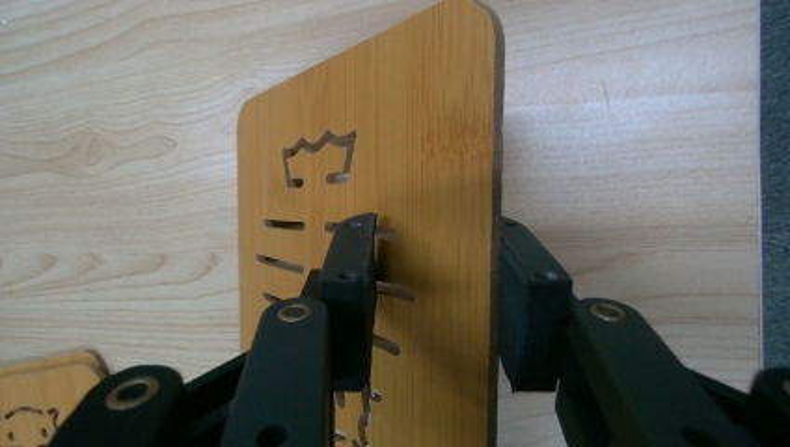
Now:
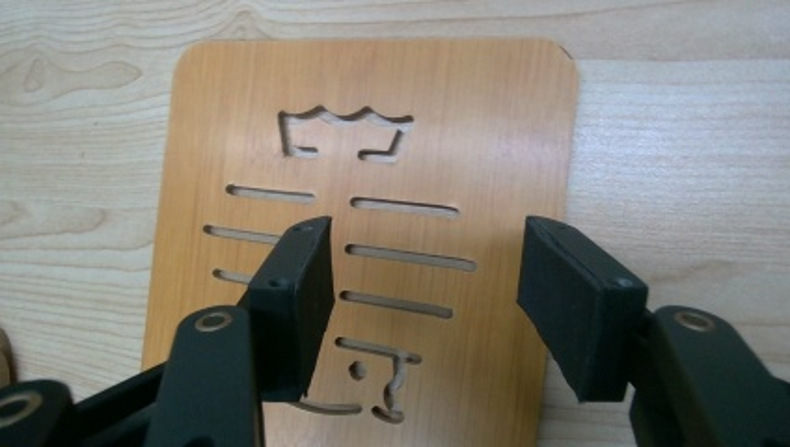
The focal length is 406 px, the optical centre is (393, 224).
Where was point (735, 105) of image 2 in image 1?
[627, 133]
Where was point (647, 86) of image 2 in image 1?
[562, 124]
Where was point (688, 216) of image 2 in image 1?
[601, 221]
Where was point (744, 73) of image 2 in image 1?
[631, 109]
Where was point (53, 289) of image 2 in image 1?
[131, 319]
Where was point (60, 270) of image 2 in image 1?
[135, 304]
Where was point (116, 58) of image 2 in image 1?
[155, 133]
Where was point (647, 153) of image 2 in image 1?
[567, 176]
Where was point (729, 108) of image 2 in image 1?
[623, 137]
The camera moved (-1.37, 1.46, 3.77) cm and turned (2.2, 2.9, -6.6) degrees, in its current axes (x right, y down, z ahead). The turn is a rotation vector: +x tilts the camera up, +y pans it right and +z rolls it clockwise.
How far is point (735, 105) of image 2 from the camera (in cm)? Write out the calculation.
In image 1: (627, 133)
Lens distortion: small
With the camera's turn undone = (627, 133) rotated by (-2.2, -2.9, 6.6) degrees = (607, 177)
Disparity in x = 607 - 735 = -128 px
Pixels from centre = 607 - 393 = 214 px
Depth = (focal length · move right - pixels from centre · move ahead) / disparity = (406 · (-1.37) - 214 · 3.77) / (-128) = (-556.22 - 806.78) / (-128) = -1363 / (-128) = 10.6 cm
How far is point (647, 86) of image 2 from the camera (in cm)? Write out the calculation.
In image 1: (562, 124)
Lens distortion: small
With the camera's turn undone = (562, 124) rotated by (-2.2, -2.9, 6.6) degrees = (546, 160)
Disparity in x = 546 - 647 = -101 px
Pixels from centre = 546 - 393 = 153 px
Depth = (focal length · move right - pixels from centre · move ahead) / disparity = (406 · (-1.37) - 153 · 3.77) / (-101) = (-556.22 - 576.81) / (-101) = -1133.03 / (-101) = 11.2 cm
